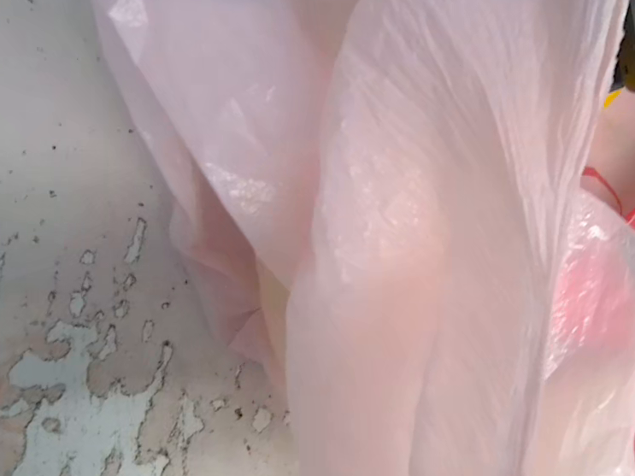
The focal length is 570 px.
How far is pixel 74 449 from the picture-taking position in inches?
8.73

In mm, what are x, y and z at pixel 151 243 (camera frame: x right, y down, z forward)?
(-59, 3, 245)

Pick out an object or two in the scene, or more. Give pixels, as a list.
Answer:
- reddish fruit (594, 286)

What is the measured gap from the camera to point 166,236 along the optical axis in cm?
24.6

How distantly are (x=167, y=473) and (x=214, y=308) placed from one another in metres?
0.057

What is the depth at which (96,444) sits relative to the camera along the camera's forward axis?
223 millimetres

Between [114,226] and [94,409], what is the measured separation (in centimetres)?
6.3

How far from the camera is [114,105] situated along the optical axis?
10.18 inches

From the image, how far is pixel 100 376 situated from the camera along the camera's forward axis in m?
0.229

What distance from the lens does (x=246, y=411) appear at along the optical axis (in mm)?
231

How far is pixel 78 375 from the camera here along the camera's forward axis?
0.229 meters

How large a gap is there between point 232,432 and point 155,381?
3.3 cm

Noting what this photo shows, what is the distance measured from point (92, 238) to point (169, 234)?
25 mm

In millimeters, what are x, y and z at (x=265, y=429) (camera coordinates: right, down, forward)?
(-18, 69, 229)

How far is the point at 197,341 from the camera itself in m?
0.236
